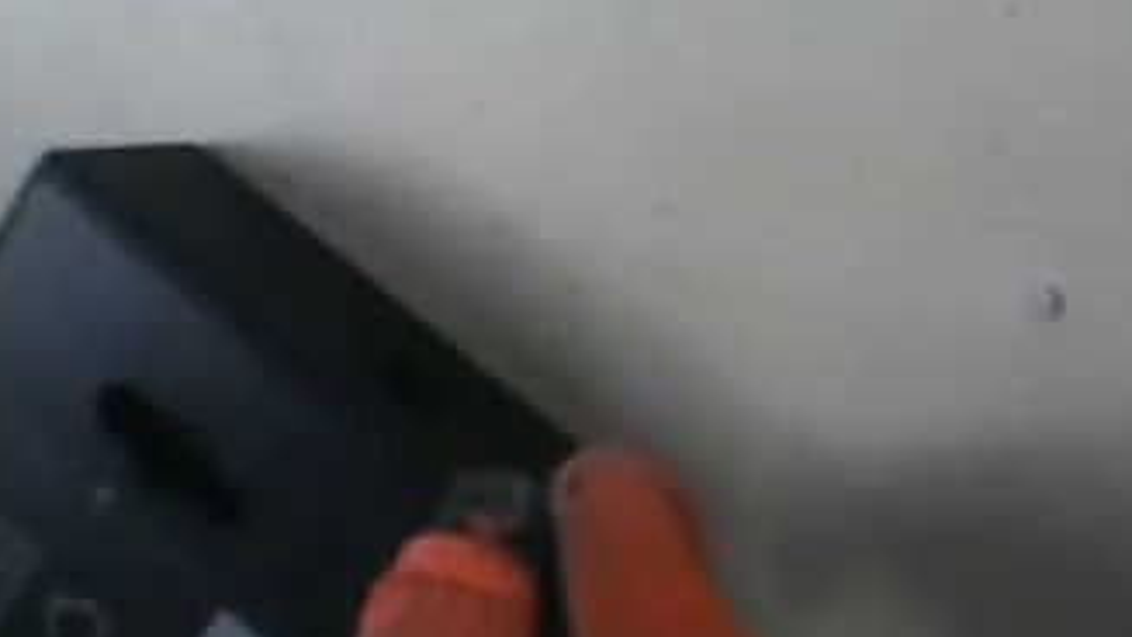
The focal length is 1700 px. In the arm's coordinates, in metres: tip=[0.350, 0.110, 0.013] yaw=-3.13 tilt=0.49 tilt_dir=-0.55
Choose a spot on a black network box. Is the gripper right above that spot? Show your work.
Black network box: pixel (102, 548)
Spot straight below the gripper: (695, 476)
Error right in the image ≈ -0.040 m
Error up in the image ≈ -0.004 m
Image right, in the arm's axes = (cos(yaw), sin(yaw)) = (cos(-3.13), sin(-3.13)) = (-1.000, -0.012)
Image up, in the arm's axes = (-sin(yaw), cos(yaw)) = (0.012, -1.000)
Move = error right · image right + error up · image up = -0.040 · (-1.000, -0.012) + (-0.004) · (0.012, -1.000) = (0.040, 0.004) m
New position = tip + move = (0.350, 0.110) + (0.040, 0.004) = (0.390, 0.114) m
Distance to move = √(0.040² + 0.004²) = 0.040 m
Lined up (within 0.02 m)? 0.040 ≥ 0.02, so no
